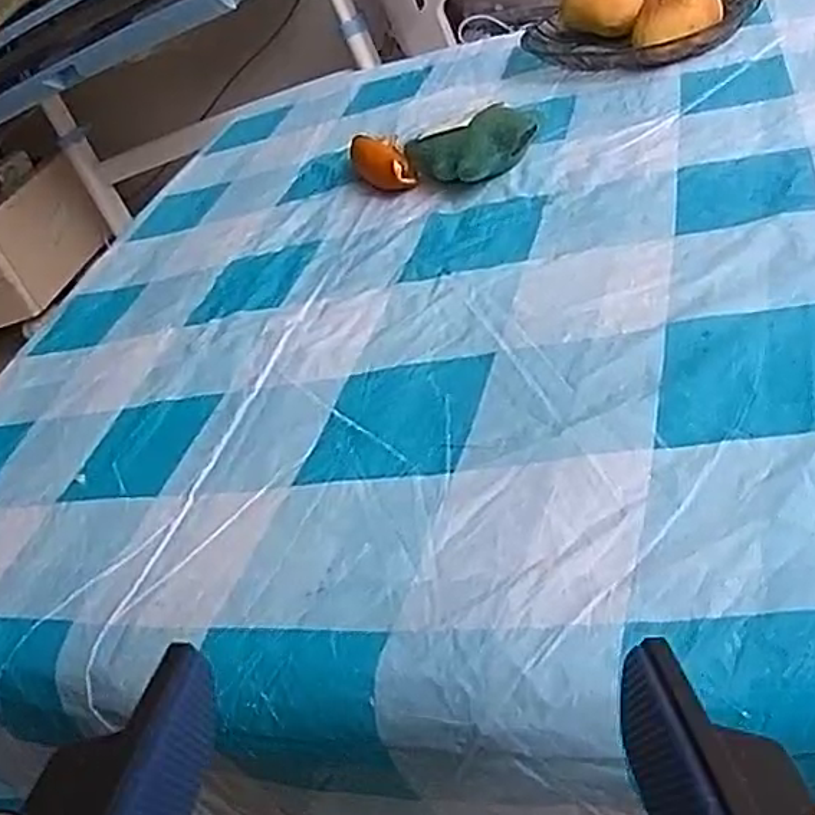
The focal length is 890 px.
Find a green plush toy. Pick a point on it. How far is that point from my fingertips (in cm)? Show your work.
Where the fingertips would meet: pixel (425, 689), depth ≈ 12.9 cm
Green plush toy: pixel (486, 145), depth ≈ 37.0 cm
Forward = object depth − fingertip depth = 37.0 − 12.9 = 24.1 cm
Right of the fingertips ≈ 2.8 cm
Down from the fingertips ≈ -16.7 cm
Straight-line distance = √(forward² + right² + down²) = √(24.1² + 2.8² + (-16.7)²) = 29.5 cm
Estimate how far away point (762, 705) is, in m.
0.16
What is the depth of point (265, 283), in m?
0.39
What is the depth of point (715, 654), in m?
0.17
